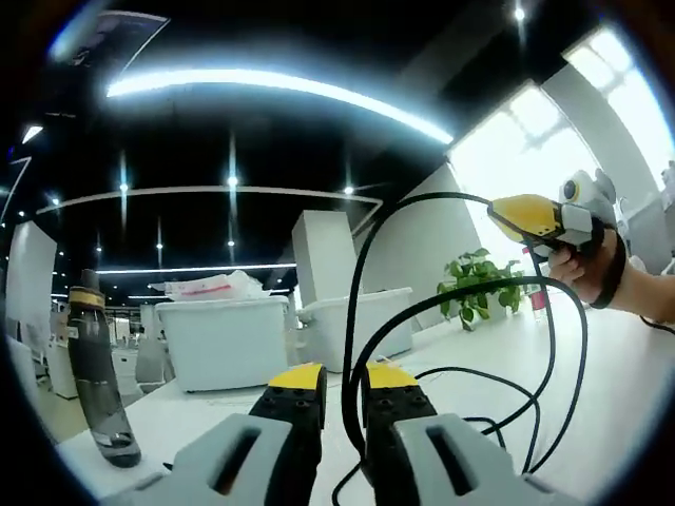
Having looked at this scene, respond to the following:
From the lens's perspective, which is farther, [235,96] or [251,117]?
[251,117]

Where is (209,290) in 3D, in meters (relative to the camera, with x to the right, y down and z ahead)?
(-0.420, 0.104, 0.592)

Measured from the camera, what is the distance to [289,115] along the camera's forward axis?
77.50 inches

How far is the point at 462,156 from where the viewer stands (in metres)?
2.41

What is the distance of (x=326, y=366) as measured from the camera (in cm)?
69.9

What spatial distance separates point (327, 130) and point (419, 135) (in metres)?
1.17

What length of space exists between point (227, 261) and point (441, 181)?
4742mm

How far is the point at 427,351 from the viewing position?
26.54 inches

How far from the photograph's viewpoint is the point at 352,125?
2.25 meters

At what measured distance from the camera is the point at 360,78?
5.336 ft

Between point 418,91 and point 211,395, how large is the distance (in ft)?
9.11

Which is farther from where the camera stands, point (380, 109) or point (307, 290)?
point (307, 290)

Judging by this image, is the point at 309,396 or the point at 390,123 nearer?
the point at 309,396

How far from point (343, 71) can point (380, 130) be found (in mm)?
937

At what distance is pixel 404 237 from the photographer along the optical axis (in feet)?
11.46

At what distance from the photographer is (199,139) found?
188.4 centimetres

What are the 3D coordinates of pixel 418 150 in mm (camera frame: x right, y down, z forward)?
(1009, -1466, 2686)
